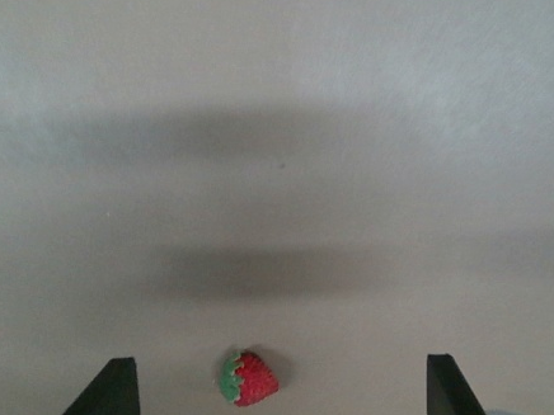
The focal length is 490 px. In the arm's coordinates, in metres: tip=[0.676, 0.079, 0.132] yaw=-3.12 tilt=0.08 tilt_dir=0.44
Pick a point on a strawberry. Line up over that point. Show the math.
Strawberry: pixel (249, 381)
Going straight down, the gripper lands at: (314, 246)
Offset right in the picture ≈ -0.042 m
Offset up in the picture ≈ -0.085 m
Picture right, in the arm's axes = (cos(yaw), sin(yaw)) = (cos(-3.12), sin(-3.12)) = (-1.000, -0.022)
Picture up, in the arm's axes = (-sin(yaw), cos(yaw)) = (0.022, -1.000)
Move = offset right · picture right + offset up · picture up = -0.042 · (-1.000, -0.022) + (-0.085) · (0.022, -1.000) = (0.040, 0.086) m
New position = tip + move = (0.676, 0.079) + (0.040, 0.086) = (0.716, 0.165) m
Length of the move = √(0.040² + 0.086²) = 0.095 m
Lined up already (within 0.02 m)? 0.095 ≥ 0.02, so no
